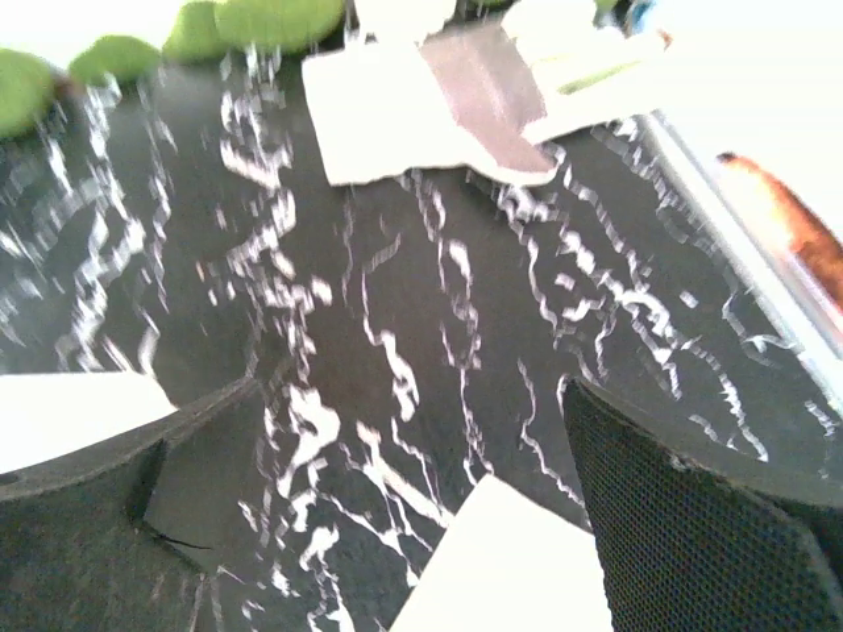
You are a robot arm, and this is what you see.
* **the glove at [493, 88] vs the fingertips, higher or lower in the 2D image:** higher
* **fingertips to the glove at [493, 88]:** 29.1 cm
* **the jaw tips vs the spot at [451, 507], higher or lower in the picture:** higher
